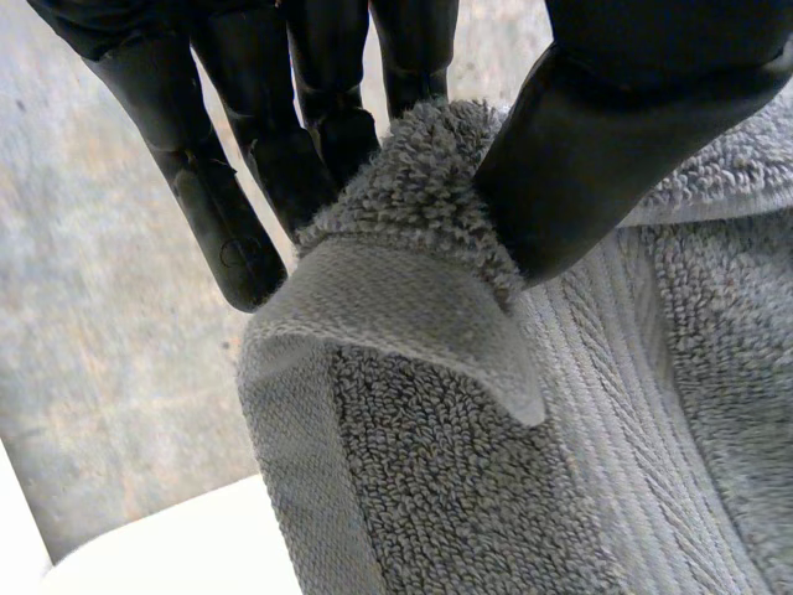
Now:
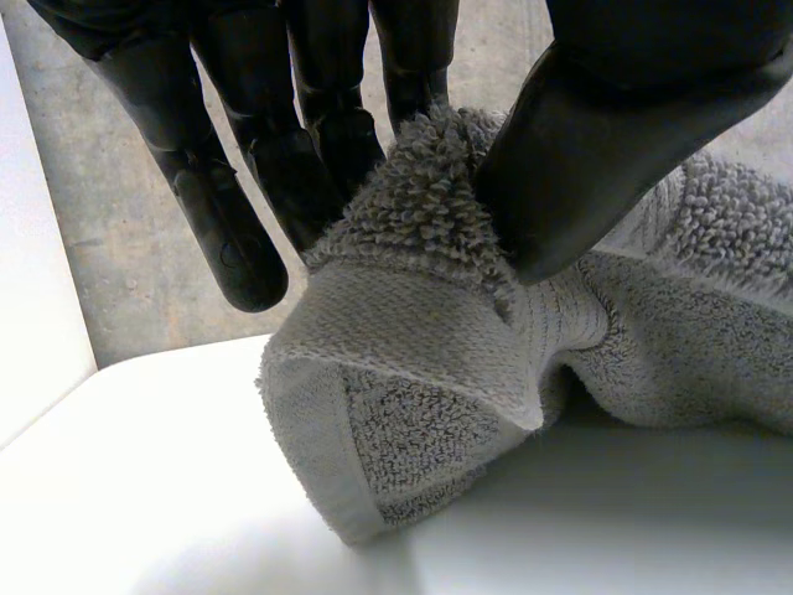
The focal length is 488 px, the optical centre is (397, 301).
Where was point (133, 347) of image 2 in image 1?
[89, 529]
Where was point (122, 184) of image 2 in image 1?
[60, 368]
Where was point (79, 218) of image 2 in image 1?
[18, 411]
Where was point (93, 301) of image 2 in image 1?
[40, 491]
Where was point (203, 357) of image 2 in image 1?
[165, 530]
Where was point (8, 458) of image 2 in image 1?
out of view
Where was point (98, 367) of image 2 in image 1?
[53, 561]
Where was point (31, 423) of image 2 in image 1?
out of view
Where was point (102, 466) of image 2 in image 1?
out of view
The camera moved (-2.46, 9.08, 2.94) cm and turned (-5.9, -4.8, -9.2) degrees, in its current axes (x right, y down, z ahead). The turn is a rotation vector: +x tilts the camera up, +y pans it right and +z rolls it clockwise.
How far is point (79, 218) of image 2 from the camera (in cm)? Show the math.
In image 1: (18, 411)
Lens distortion: small
With the camera's turn undone = (18, 411) rotated by (5.9, 4.8, 9.2) degrees = (76, 300)
Parallax in y = 300 - 218 = 82 px
Pixels from centre = 300 - 301 = -1 px
Depth = (focal length · move down - pixels from centre · move ahead) / parallax = (488 · 9.08 - (-1) · 2.94) / 82 = (4431.04 - (-2.94)) / 82 = 4433.98 / 82 = 54.1 cm
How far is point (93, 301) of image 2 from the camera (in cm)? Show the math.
In image 1: (40, 491)
Lens distortion: small
With the camera's turn undone = (40, 491) rotated by (5.9, 4.8, 9.2) degrees = (88, 376)
Parallax in y = 376 - 301 = 75 px
Pixels from centre = 376 - 301 = 75 px
Depth = (focal length · move down - pixels from centre · move ahead) / parallax = (488 · 9.08 - 75 · 2.94) / 75 = (4431.04 - 220.5) / 75 = 4210.54 / 75 = 56.1 cm
